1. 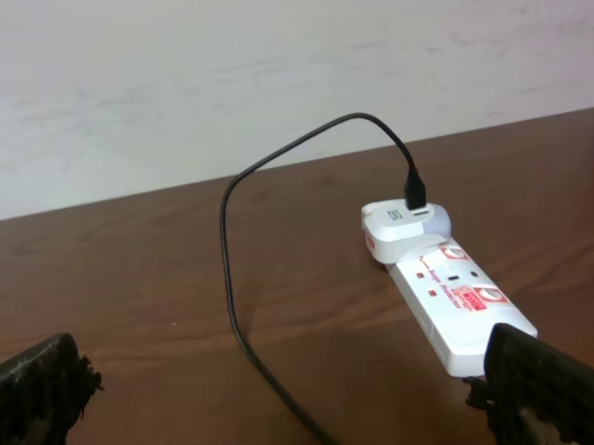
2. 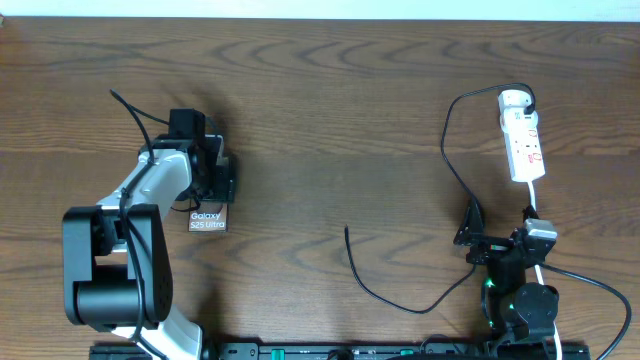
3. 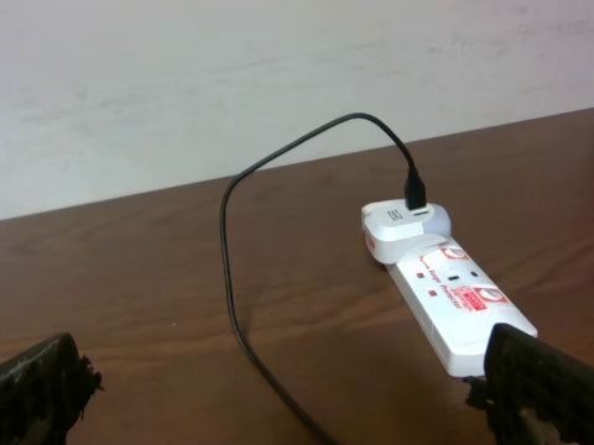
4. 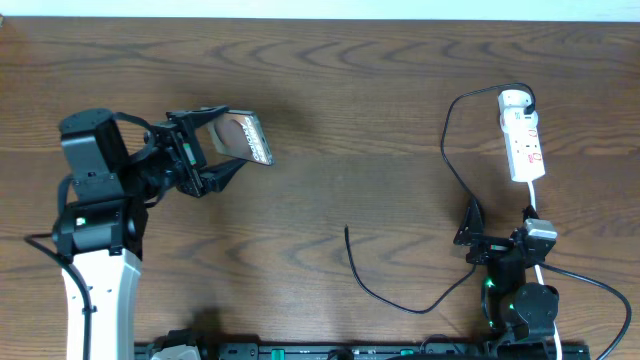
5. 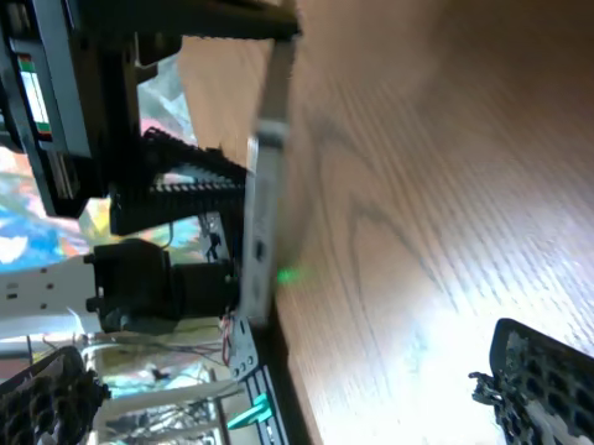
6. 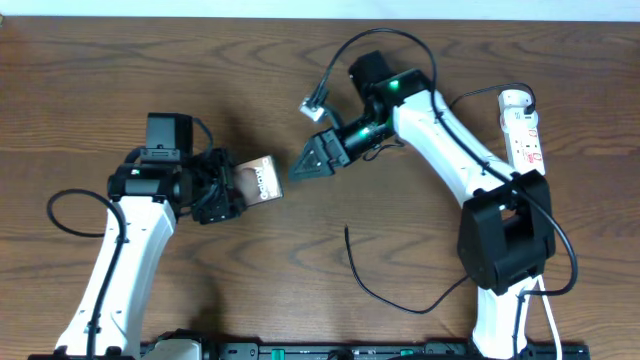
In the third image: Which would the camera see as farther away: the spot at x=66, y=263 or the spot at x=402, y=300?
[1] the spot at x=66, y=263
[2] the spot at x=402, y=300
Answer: [1]
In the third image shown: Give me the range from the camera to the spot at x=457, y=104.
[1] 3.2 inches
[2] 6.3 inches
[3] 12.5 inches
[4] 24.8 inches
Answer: [4]
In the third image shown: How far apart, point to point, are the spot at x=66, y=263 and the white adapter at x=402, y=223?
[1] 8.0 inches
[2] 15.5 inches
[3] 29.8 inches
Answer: [2]
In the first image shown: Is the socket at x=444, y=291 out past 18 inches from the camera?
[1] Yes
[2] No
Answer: [2]
